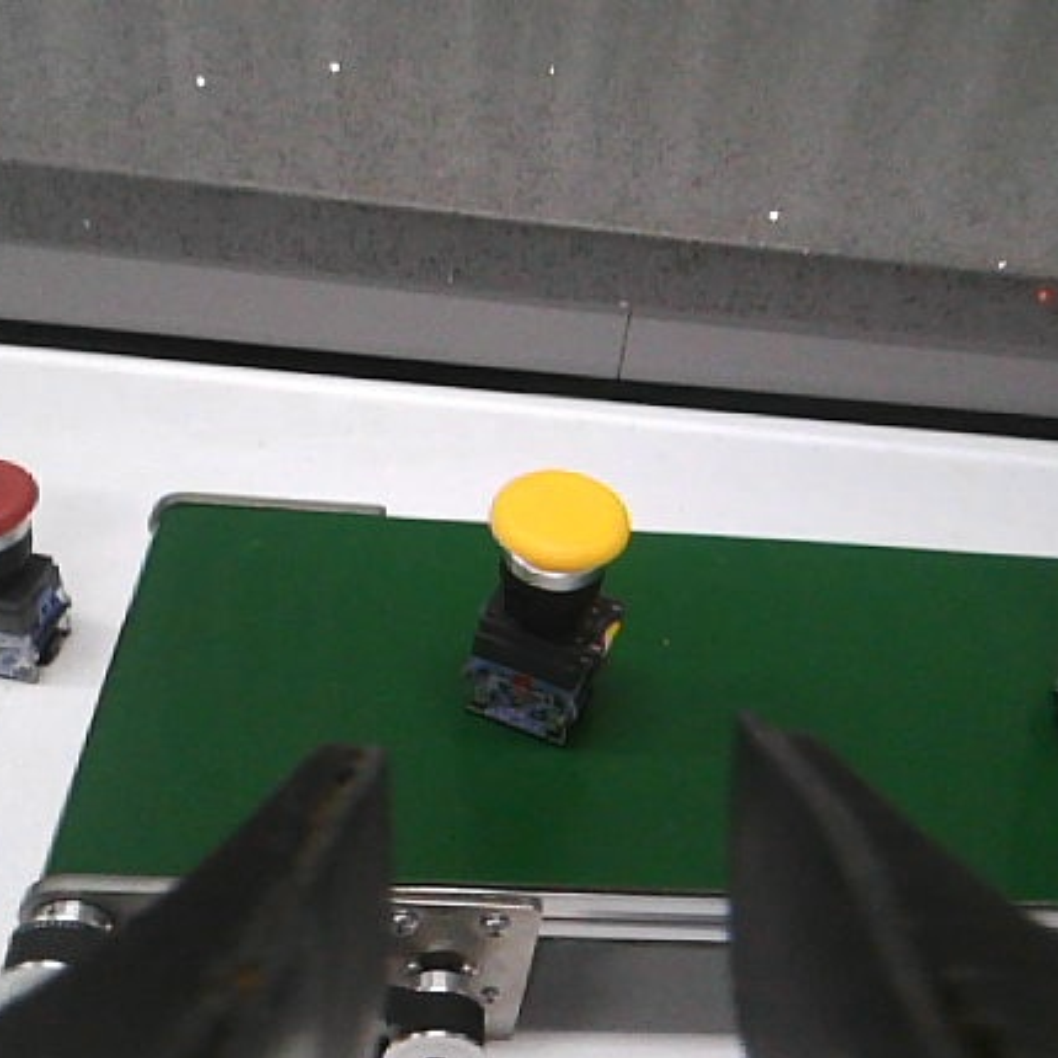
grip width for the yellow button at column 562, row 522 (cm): 3.8
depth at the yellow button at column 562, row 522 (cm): 32.4
